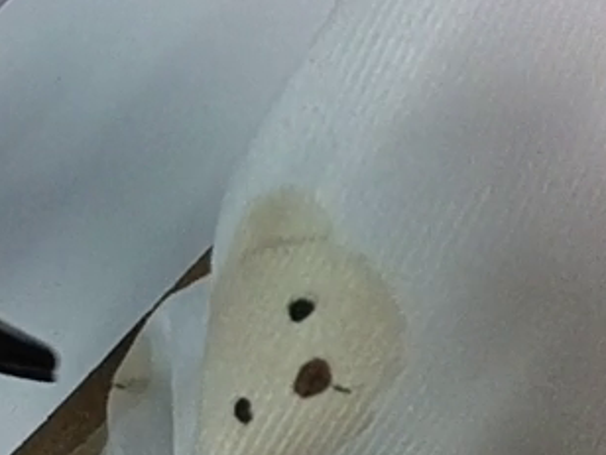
From where the picture was taken, the cushion at (530, 199) is about 8 cm away.
From where the picture was taken, the spot at pixel (71, 227) is about 36 cm away.
From where the picture was taken, the spot at pixel (368, 298) is about 8 cm away.
